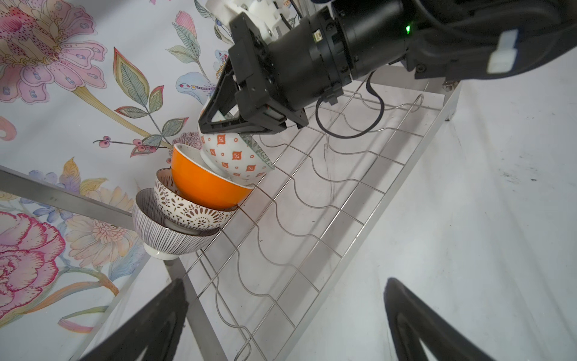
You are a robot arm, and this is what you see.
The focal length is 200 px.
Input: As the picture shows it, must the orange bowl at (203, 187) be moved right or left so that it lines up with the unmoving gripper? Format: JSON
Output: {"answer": "right"}
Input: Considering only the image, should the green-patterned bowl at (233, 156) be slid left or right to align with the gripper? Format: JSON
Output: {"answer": "right"}
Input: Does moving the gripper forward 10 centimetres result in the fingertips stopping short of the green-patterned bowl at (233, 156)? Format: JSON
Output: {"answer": true}
